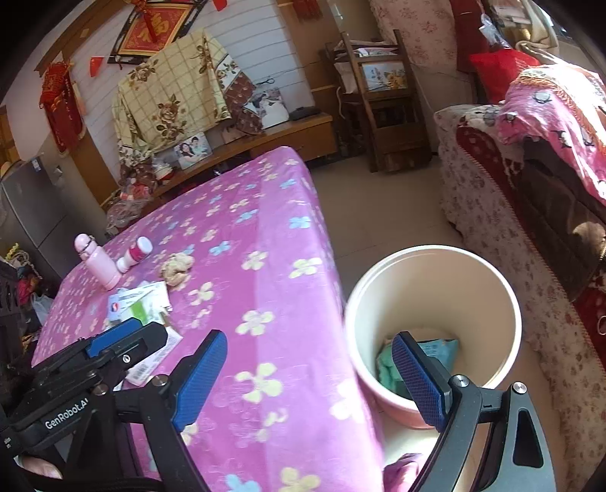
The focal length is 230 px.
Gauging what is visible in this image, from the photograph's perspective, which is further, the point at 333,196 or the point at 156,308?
the point at 333,196

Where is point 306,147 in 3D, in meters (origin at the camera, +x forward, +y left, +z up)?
(1.342, 0.000, 0.764)

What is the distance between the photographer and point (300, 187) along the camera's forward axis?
0.469 m

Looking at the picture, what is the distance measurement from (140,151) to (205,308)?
5.557ft

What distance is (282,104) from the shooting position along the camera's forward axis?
53.26 inches

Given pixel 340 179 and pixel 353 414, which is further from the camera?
pixel 340 179

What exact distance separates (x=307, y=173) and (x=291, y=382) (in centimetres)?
56.5

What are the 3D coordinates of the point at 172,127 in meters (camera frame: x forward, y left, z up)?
(1.221, 0.948, 0.987)

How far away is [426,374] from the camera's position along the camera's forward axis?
7.5 centimetres

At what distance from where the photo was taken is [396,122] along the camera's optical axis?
1.174 meters

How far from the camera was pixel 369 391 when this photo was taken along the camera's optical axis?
19.3 cm

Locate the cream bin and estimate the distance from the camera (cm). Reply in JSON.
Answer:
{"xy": [492, 288], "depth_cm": 28.1}

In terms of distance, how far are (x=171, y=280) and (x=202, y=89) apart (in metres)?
1.489

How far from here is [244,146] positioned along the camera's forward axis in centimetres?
128.9

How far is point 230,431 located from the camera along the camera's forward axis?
0.169m

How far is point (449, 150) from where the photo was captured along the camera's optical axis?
24.00 inches

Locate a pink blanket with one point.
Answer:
(553, 110)

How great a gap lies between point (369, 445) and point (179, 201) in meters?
0.846

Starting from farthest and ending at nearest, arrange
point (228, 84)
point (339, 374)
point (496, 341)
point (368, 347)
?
1. point (228, 84)
2. point (368, 347)
3. point (496, 341)
4. point (339, 374)
